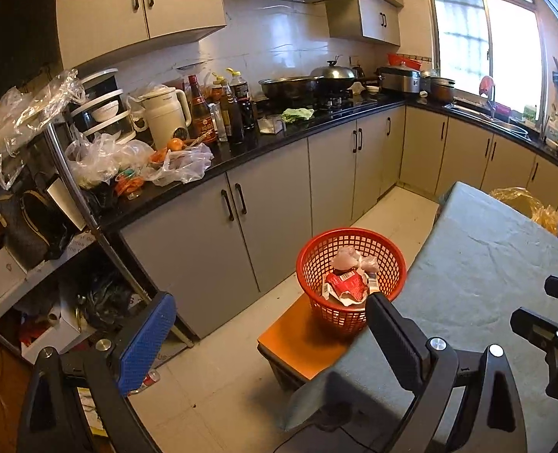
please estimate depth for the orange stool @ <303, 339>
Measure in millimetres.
483 millimetres from the camera.
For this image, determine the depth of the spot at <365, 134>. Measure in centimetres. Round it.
That's 121 centimetres.
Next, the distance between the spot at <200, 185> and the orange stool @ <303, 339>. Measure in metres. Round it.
0.53 metres or so.
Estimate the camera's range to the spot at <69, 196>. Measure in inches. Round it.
It's roughly 18 inches from the lens.
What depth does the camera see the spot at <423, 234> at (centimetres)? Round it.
141 centimetres or so.
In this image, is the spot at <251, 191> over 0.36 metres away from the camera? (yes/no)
Yes
